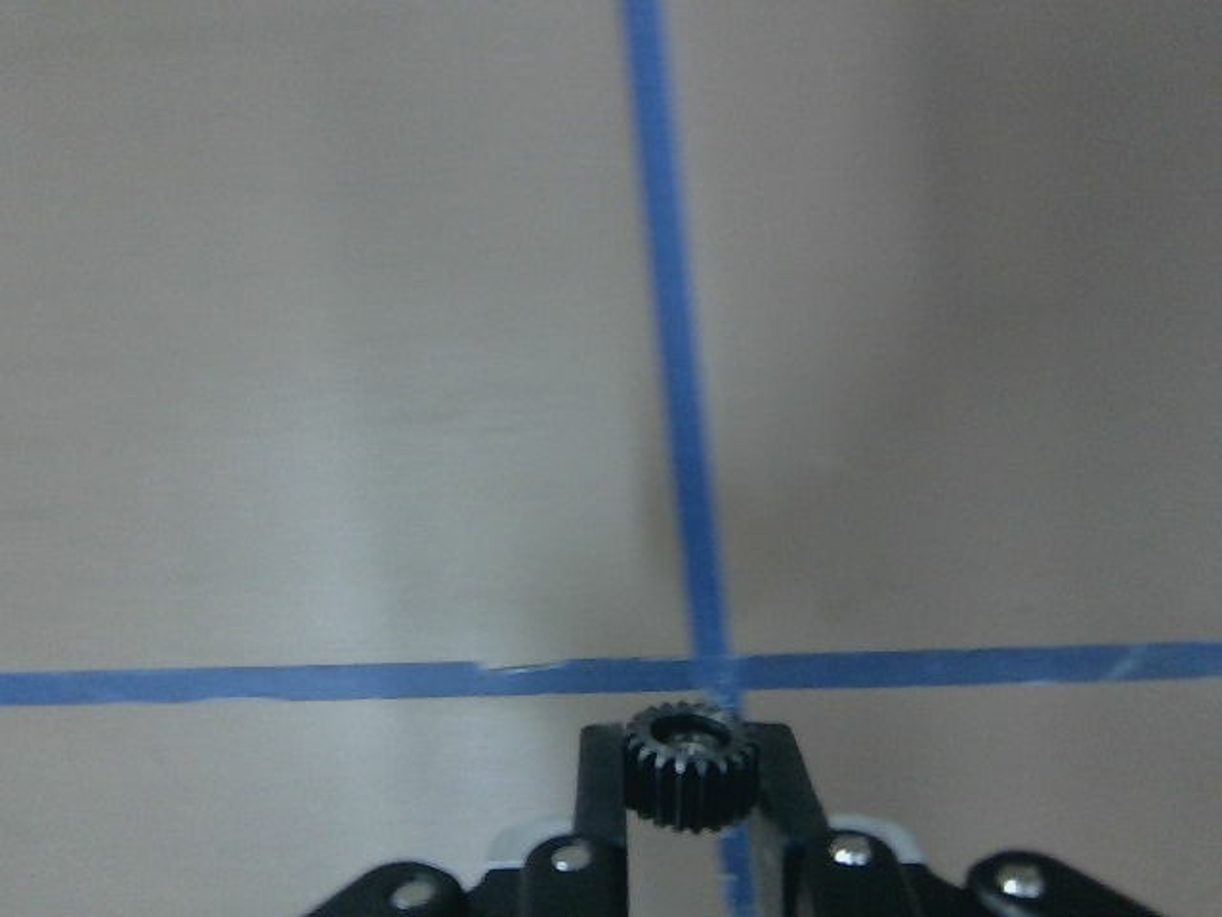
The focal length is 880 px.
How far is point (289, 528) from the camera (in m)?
0.24
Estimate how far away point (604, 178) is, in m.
0.22
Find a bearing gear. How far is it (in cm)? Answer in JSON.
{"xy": [688, 767], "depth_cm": 14.2}
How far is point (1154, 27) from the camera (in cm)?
20.7
